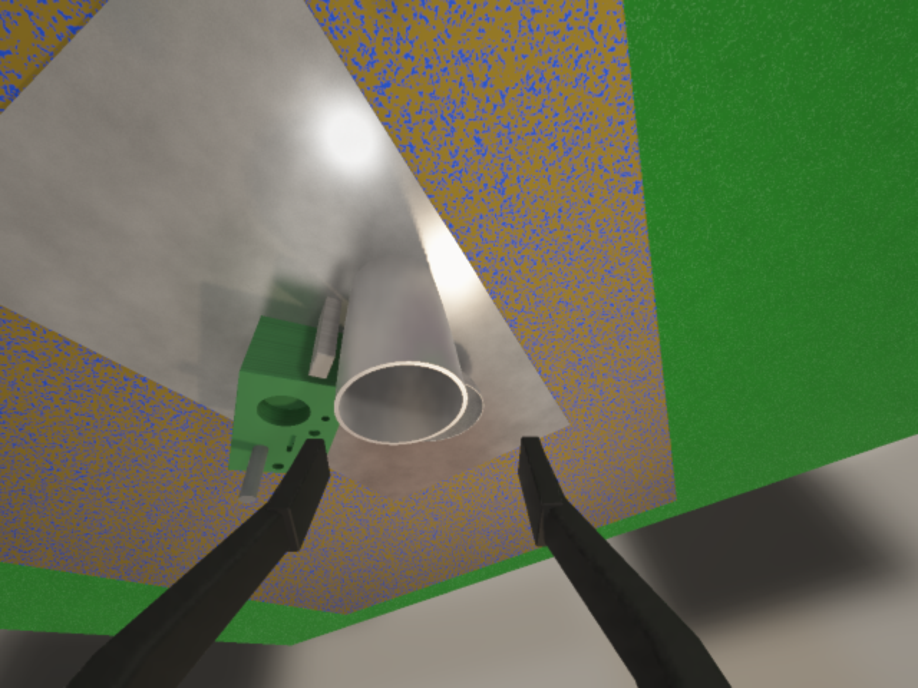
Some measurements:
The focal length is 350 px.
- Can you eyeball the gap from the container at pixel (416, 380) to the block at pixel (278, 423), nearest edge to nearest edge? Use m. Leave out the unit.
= 0.02
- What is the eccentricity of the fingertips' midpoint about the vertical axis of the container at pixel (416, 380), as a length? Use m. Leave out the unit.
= 0.03
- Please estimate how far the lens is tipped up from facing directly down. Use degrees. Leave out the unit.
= 44
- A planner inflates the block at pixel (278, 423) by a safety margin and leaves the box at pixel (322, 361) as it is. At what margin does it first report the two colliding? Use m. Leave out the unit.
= 0.01
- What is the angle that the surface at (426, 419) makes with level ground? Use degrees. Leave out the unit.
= 90
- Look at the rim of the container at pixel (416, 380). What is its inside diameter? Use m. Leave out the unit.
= 0.07
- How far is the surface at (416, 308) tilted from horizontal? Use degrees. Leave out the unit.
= 89
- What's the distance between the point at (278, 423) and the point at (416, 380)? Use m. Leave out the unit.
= 0.12
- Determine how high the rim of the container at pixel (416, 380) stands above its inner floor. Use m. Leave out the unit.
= 0.11
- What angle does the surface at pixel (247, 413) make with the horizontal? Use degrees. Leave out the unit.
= 0
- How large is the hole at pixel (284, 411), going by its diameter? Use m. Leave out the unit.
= 0.04
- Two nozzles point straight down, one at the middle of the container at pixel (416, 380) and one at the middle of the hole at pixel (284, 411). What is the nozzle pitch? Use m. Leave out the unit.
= 0.11
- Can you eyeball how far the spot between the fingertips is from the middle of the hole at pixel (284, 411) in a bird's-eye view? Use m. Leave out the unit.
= 0.13
